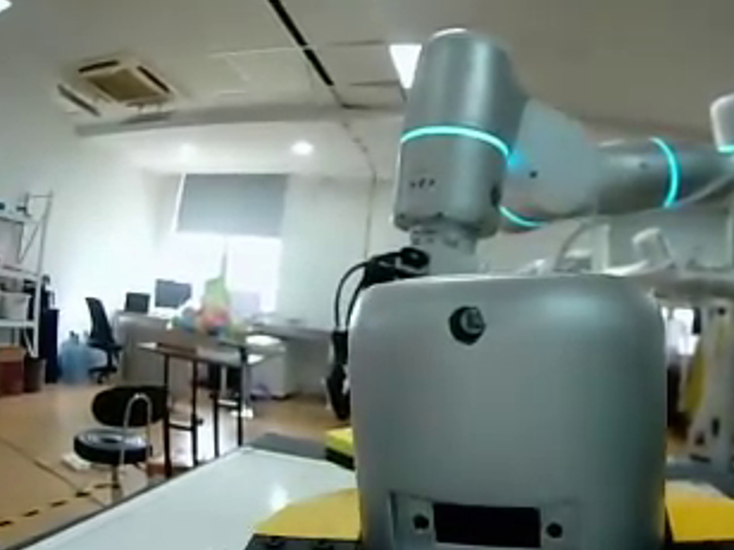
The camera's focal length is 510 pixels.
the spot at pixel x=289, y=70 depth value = 3.5 meters
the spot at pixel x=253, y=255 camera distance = 5.2 meters
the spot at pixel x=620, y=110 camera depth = 3.3 meters
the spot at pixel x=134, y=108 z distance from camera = 4.3 meters
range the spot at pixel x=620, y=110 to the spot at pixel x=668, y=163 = 3.3 meters
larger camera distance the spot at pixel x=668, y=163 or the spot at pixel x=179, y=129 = the spot at pixel x=179, y=129
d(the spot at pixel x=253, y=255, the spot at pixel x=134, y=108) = 2.0 meters
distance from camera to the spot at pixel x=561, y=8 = 2.3 meters
